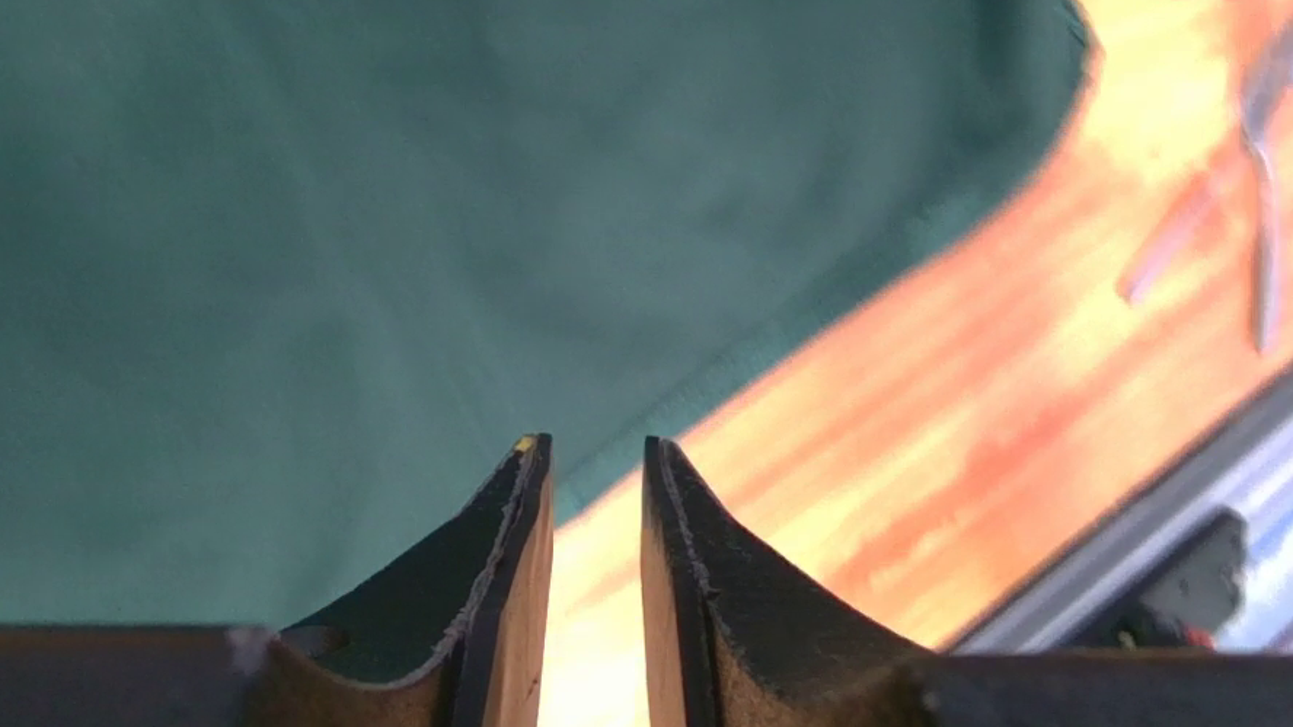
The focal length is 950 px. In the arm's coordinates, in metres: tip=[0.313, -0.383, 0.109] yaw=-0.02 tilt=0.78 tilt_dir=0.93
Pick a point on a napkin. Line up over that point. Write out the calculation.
Napkin: pixel (203, 136)
Going straight down, the gripper lands at: (406, 330)
Offset right in the image ≈ -0.042 m
Offset up in the image ≈ 0.046 m
Image right, in the arm's axes = (cos(yaw), sin(yaw)) = (cos(-0.02), sin(-0.02)) = (1.000, -0.020)
Image up, in the arm's axes = (-sin(yaw), cos(yaw)) = (0.020, 1.000)
Move = offset right * image right + offset up * image up = -0.042 * (1.000, -0.020) + 0.046 * (0.020, 1.000) = (-0.041, 0.047) m
Target = tip + move = (0.313, -0.383) + (-0.041, 0.047) = (0.272, -0.336) m
Distance to move = sqrt((-0.041)^2 + 0.047^2) = 0.062 m
Lined up before moving (within 0.02 m)? 0.062 >= 0.02, so no
